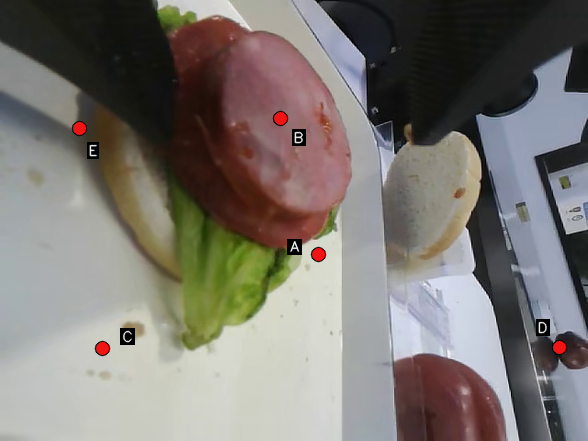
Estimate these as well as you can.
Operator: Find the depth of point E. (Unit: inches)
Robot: 5.2
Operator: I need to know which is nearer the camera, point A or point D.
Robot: point A
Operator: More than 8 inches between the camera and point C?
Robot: no
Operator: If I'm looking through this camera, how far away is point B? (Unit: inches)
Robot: 5.4
